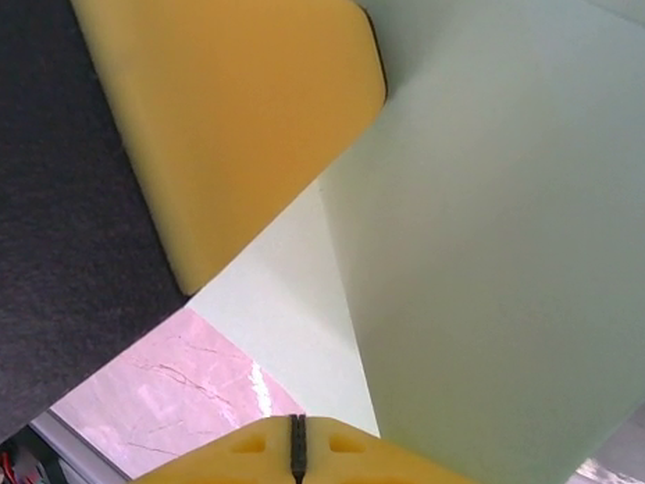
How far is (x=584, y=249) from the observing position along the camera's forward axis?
0.071 metres

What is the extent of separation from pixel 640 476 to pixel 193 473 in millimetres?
64

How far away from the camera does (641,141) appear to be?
2.47 inches

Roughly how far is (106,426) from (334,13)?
0.222m

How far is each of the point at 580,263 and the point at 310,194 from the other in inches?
1.78

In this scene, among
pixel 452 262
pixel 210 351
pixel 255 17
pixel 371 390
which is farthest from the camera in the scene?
pixel 210 351

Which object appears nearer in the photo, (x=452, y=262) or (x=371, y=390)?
(x=452, y=262)

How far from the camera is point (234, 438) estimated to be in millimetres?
80

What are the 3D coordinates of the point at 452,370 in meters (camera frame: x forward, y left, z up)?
(0.090, -0.021, -0.021)

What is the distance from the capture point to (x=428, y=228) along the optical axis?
3.31 inches

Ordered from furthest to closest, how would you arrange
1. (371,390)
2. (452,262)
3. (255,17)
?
(371,390), (452,262), (255,17)

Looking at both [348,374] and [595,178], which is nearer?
[595,178]

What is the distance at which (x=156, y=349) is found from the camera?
167 mm

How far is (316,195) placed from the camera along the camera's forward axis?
0.318 ft

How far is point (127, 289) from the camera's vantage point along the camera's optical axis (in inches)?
2.12

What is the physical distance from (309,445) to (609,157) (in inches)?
2.12

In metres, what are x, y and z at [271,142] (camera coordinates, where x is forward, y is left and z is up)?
(0.061, 0.006, 0.011)

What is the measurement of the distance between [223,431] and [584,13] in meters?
0.143

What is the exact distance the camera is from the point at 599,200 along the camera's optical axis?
0.068 m

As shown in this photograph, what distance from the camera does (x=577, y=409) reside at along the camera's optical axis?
0.080 metres

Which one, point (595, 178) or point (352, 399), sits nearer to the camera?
point (595, 178)

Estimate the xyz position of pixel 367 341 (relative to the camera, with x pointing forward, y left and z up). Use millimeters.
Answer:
(102, -8, -18)
